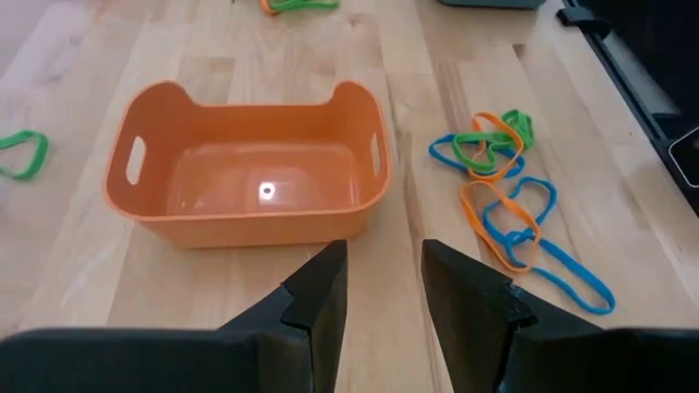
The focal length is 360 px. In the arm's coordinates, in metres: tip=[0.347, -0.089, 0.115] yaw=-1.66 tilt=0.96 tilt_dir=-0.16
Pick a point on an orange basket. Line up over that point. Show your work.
Orange basket: at (263, 175)
Where the gripper would land: (350, 346)
Offset right in the picture ≈ -0.066 m
Offset up in the picture ≈ 0.116 m
Picture right, in the arm's axes = (cos(yaw), sin(yaw)) = (cos(-1.66), sin(-1.66)) = (-0.089, -0.996)
Picture up, in the arm's axes = (-sin(yaw), cos(yaw)) = (0.996, -0.089)
Move = offset right × picture right + offset up × picture up = -0.066 × (-0.089, -0.996) + 0.116 × (0.996, -0.089) = (0.121, 0.055) m
Goal = tip + move = (0.347, -0.089) + (0.121, 0.055) = (0.468, -0.034) m
Length of the move = √(0.121² + 0.055²) = 0.133 m
Lined up before the move (within 0.02 m)? 0.133 ≥ 0.02, so no
